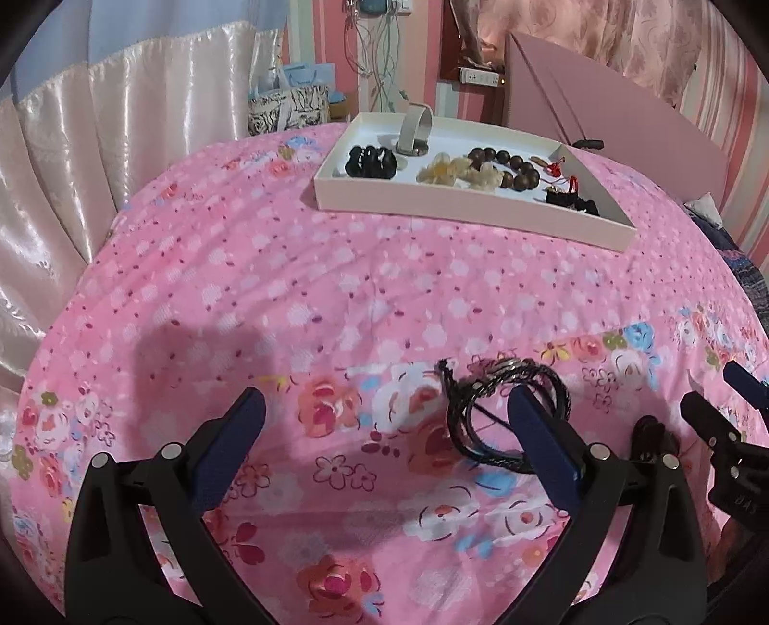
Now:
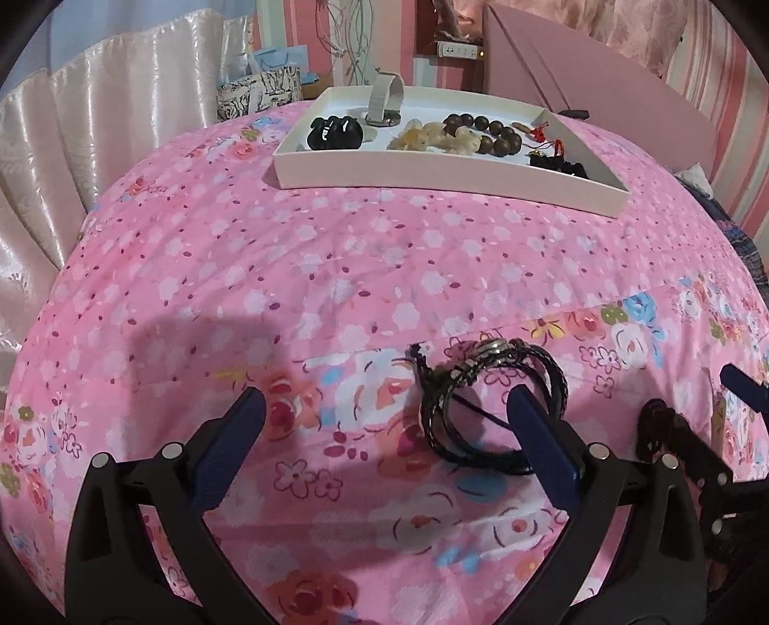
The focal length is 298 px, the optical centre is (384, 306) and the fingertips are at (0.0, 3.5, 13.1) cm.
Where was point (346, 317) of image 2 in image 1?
[383, 333]
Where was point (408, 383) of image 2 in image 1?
[436, 393]
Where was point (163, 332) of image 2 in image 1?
[206, 335]
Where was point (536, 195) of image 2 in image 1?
[551, 230]
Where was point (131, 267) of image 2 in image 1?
[169, 270]
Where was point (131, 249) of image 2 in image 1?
[171, 254]
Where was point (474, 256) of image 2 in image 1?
[494, 285]
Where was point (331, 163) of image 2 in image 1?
[367, 191]
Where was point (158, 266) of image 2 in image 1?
[201, 272]
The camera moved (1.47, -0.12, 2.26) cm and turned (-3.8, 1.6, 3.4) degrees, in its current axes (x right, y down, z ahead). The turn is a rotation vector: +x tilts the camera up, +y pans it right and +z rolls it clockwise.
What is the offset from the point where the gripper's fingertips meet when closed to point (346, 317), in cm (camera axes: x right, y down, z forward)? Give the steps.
Same point in image 1: (383, 333)
Lens distortion: small
With the camera's turn undone = (383, 333) rotated by (3.8, -1.6, -3.4) degrees = (376, 313)
Disparity in x = 376 - 346 = 30 px
Pixels from centre = 376 - 384 = -8 px
Depth = (focal length * move right - pixels from centre * move ahead) / disparity = (298 * 1.47 - (-8) * 2.26) / 30 = (438.06 - (-18.08)) / 30 = 456.14 / 30 = 15.2 cm
Right of the camera = (x - centre x) * depth / focal length = (346 - 384) * 15.2 / 298 = -1.9 cm
Down from the camera = (y - centre y) * depth / focal length = (317 - 306) * 15.2 / 298 = 0.6 cm
Offset = (right, down, depth) - fingertips = (-1.9, 0.6, 15.2) - (0.0, 3.5, 13.1) = (-1.9, -2.9, 2.1) cm
Between the fingers? no
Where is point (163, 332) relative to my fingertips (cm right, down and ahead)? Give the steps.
Same point in image 1: (206, 335)
Lens distortion: too large to triangulate
Estimated depth ≈ 14.5 cm
Right of the camera ≈ -13.5 cm
Down from the camera ≈ 1.6 cm
Offset = (right, down, depth) - fingertips = (-13.5, 1.6, 14.5) - (0.0, 3.5, 13.1) = (-13.5, -1.9, 1.4) cm
Between the fingers? no
